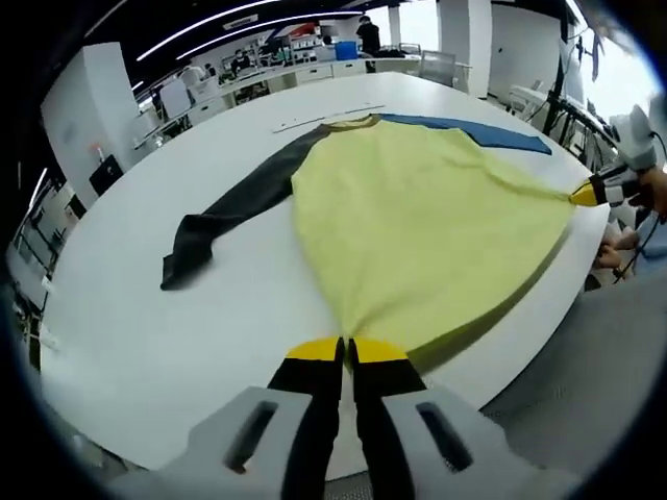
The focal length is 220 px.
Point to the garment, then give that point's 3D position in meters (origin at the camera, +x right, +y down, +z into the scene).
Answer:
[418, 224], at (0.077, -0.021, 0.218)

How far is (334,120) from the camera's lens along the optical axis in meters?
0.449

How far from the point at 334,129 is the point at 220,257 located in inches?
12.71

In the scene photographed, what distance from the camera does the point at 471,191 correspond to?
0.244 m

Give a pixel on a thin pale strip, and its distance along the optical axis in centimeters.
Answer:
(328,118), 46.0 centimeters

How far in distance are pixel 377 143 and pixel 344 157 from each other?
0.070m

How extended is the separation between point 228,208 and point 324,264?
0.167 meters

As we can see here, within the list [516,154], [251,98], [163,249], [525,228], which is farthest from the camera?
[251,98]

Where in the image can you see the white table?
[156,343]

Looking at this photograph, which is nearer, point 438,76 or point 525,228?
point 525,228

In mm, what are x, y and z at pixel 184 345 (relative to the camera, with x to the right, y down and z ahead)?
(-166, 105, 168)

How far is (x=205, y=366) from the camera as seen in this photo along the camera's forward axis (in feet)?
0.508

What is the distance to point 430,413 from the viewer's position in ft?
0.167

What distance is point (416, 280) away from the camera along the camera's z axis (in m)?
0.175

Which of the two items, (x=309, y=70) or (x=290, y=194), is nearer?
(x=290, y=194)

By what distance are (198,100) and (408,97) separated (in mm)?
2148

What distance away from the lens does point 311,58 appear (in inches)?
156.14

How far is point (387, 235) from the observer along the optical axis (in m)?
0.211

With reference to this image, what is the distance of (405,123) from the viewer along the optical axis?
0.395 m

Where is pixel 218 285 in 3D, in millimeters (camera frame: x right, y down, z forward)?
(-136, 45, 209)
